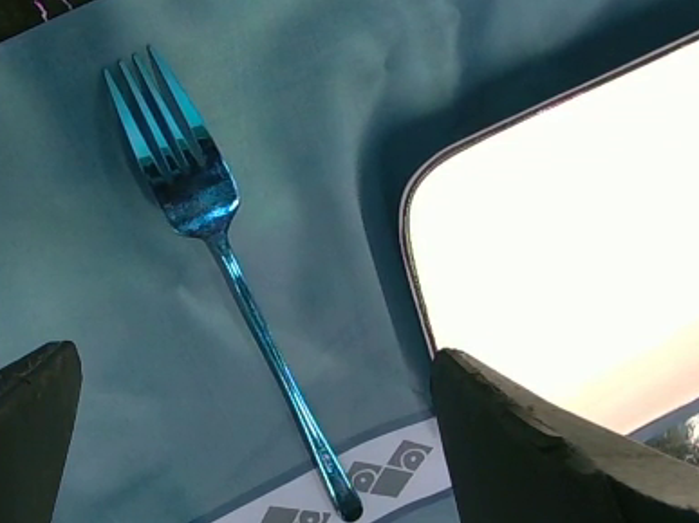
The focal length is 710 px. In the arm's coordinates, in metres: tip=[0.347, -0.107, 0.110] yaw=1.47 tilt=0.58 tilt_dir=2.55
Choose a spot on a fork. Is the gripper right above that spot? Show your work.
Fork: pixel (179, 159)
Going straight down, the gripper lands at: (172, 232)
Gap right in the picture ≈ 0.001 m
Gap up in the picture ≈ 0.027 m
Picture right, in the arm's axes = (cos(yaw), sin(yaw)) = (cos(1.47), sin(1.47)) = (0.101, 0.995)
Picture up, in the arm's axes = (-sin(yaw), cos(yaw)) = (-0.995, 0.101)
Move = gap right * picture right + gap up * picture up = 0.001 * (0.101, 0.995) + 0.027 * (-0.995, 0.101) = (-0.027, 0.004) m
New position = tip + move = (0.347, -0.107) + (-0.027, 0.004) = (0.320, -0.103) m
Distance to move = sqrt((-0.027)^2 + 0.004^2) = 0.027 m
Lined up (within 0.02 m)? 0.027 >= 0.02, so no
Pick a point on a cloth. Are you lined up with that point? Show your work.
Cloth: pixel (392, 18)
Going straight down, the gripper lands at: (172, 232)
Gap right in the picture ≈ 0.073 m
Gap up in the picture ≈ 0.069 m
Picture right, in the arm's axes = (cos(yaw), sin(yaw)) = (cos(1.47), sin(1.47)) = (0.101, 0.995)
Picture up, in the arm's axes = (-sin(yaw), cos(yaw)) = (-0.995, 0.101)
Move = gap right * picture right + gap up * picture up = 0.073 * (0.101, 0.995) + 0.069 * (-0.995, 0.101) = (-0.061, 0.080) m
New position = tip + move = (0.347, -0.107) + (-0.061, 0.080) = (0.286, -0.027) m
Distance to move = sqrt((-0.061)^2 + 0.080^2) = 0.101 m
Lined up (within 0.02 m)? 0.101 >= 0.02, so no
